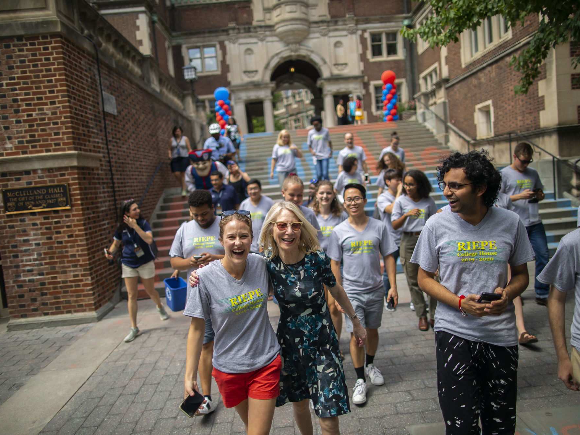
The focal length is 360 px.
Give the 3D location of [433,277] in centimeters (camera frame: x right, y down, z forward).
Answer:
(93, 39, 234)

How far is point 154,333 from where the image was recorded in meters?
5.36

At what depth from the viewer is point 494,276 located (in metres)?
2.14

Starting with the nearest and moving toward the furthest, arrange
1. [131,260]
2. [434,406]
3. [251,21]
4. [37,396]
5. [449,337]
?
1. [449,337]
2. [434,406]
3. [37,396]
4. [131,260]
5. [251,21]

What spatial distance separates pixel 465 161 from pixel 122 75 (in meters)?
8.14

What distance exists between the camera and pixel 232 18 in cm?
2353

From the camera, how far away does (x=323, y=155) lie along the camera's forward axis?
28.9 ft

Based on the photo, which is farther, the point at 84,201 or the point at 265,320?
the point at 84,201

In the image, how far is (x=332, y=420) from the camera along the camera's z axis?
2303 millimetres

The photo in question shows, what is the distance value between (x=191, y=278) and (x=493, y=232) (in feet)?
6.30

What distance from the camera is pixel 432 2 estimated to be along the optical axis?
4.75 meters

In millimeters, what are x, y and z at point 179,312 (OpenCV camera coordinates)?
(-1845, 1599, 6142)

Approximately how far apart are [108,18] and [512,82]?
17.1m

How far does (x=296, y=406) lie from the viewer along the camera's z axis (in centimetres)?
245

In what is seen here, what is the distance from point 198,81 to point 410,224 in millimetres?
22446

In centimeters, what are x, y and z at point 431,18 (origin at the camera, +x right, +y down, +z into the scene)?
(205, -288, 520)

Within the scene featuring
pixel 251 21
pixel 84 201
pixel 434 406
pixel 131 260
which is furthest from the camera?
pixel 251 21

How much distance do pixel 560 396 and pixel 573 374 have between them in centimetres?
144

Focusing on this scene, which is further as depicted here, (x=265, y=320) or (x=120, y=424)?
(x=120, y=424)

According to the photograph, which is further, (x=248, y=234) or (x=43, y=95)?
(x=43, y=95)

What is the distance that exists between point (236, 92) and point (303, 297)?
23301 millimetres

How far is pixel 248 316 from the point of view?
2.40 m

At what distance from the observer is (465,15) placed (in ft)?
15.3
